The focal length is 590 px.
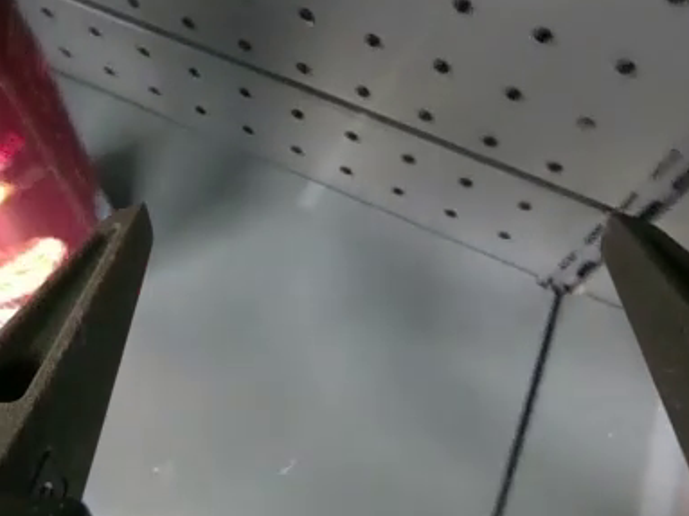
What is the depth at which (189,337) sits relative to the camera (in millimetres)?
253

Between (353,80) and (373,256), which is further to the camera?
(373,256)

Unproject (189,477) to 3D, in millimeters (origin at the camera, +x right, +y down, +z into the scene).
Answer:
(-60, 85, 227)

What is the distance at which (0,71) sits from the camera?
13.7 centimetres

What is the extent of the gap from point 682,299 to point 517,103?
12.3cm

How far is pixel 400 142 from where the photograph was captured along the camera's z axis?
9.56 inches

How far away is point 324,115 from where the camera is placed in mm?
247

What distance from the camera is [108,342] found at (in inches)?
4.07

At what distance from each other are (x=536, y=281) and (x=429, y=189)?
2.93 inches

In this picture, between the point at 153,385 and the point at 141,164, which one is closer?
the point at 153,385

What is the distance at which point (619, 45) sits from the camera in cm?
17.1

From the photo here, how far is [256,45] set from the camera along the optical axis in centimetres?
22.7

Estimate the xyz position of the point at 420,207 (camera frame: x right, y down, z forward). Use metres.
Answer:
(0.035, -0.024, 0.276)

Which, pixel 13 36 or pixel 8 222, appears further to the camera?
pixel 8 222

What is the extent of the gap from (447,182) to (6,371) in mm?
198

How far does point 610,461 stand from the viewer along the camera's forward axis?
0.252 meters

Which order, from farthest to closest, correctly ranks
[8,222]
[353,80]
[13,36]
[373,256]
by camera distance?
[373,256] > [353,80] > [8,222] > [13,36]

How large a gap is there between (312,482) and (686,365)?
169 millimetres

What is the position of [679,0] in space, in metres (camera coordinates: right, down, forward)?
(0.090, -0.069, 0.155)

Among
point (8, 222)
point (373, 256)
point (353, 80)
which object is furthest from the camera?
point (373, 256)

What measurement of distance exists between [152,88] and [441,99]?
14.2 centimetres

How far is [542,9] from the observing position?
0.560 feet

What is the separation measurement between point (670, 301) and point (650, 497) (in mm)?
188
